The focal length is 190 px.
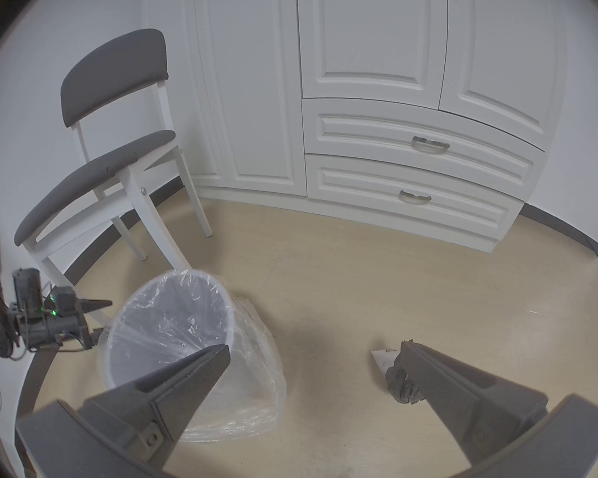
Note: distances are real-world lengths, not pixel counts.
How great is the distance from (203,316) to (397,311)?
458 millimetres

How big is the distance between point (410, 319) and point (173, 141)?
0.82 meters

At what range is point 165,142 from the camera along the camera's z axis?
1.279 feet

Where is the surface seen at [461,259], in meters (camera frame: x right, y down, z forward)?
(0.599, 0.065, 0.543)

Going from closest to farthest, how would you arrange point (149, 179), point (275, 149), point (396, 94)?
1. point (396, 94)
2. point (275, 149)
3. point (149, 179)

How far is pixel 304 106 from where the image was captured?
0.53 metres

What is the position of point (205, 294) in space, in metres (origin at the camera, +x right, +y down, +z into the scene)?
(-0.148, 0.084, 0.269)

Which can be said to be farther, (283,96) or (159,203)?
(159,203)

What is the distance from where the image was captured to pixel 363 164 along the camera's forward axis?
57.8 centimetres

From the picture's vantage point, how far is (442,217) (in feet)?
1.83

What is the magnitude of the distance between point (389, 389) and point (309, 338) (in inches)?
8.52

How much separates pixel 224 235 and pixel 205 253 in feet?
0.36

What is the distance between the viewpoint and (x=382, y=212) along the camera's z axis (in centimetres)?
67.0

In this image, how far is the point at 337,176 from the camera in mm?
647

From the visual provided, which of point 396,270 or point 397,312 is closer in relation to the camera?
point 397,312

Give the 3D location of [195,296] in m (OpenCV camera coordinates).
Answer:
(-0.169, 0.091, 0.275)

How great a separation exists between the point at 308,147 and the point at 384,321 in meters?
0.59

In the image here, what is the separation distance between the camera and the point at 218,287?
0.26 meters

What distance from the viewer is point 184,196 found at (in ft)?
3.68

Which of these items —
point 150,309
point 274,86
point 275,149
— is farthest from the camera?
point 275,149

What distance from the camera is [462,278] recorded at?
48.2 centimetres

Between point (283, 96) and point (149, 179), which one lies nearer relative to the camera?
point (283, 96)

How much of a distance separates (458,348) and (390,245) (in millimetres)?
399
